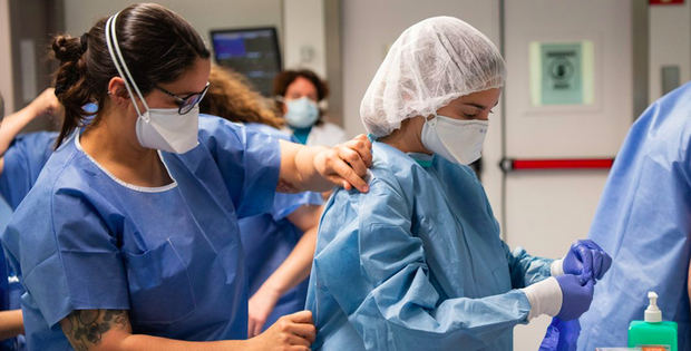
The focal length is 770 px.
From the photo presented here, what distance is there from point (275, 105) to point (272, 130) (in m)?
1.84

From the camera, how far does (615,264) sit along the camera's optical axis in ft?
5.35

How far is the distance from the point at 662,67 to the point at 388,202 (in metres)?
3.15

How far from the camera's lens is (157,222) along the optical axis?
4.67 ft

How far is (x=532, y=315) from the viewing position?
1160mm

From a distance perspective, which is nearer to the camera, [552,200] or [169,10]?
[169,10]

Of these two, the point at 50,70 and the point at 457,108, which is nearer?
the point at 457,108

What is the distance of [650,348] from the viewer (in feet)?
4.26

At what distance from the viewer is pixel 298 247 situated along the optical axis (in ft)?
6.69

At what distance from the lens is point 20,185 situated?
7.73 ft

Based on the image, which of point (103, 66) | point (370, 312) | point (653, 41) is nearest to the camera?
point (370, 312)

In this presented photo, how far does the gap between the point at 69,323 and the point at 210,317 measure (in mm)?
263

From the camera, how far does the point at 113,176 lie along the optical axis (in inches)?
55.7

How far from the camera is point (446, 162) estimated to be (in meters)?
1.41

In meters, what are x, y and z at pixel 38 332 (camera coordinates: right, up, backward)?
(-0.56, -0.29, -1.41)

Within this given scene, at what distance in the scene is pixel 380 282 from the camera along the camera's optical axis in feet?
3.79

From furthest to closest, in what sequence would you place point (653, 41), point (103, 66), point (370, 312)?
point (653, 41), point (103, 66), point (370, 312)

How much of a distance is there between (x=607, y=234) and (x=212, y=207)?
0.87 m

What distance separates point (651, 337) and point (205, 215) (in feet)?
2.77

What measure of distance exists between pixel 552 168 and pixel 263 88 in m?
1.58

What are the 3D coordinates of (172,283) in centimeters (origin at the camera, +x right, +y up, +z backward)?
(-32, -20, -140)

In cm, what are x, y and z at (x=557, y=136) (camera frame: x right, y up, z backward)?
(111, 20, -405)
